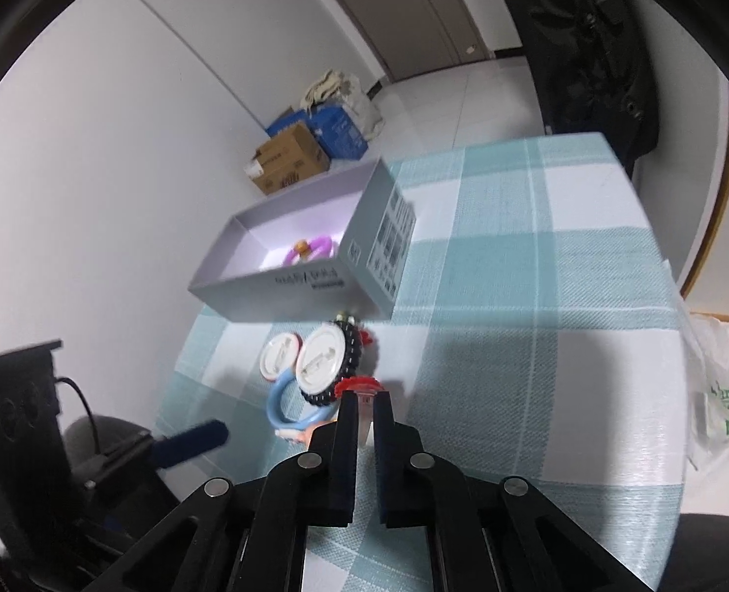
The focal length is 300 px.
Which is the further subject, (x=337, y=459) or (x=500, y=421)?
(x=500, y=421)

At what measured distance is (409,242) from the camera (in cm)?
22.5

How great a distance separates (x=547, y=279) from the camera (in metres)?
0.15

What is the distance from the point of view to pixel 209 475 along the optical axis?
0.19 metres

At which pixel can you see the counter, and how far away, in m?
(579, 325), 0.125 m

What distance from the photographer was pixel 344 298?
0.607ft

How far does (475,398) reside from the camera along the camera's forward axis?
0.14 m

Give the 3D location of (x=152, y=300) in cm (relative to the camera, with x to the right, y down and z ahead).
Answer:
(-71.5, 0.1, 84.2)

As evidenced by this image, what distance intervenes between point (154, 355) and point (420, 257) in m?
1.00

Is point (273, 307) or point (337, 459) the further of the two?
point (273, 307)

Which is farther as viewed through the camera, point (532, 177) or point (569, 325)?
point (532, 177)

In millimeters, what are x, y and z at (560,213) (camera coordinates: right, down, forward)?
(131, -58, 168)

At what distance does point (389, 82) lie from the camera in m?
2.05

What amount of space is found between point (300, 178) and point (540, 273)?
3.591 ft

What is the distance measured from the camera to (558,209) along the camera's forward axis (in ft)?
0.56

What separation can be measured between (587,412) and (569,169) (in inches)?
7.26

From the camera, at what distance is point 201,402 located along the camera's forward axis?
0.24 metres

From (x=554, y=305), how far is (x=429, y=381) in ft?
0.26
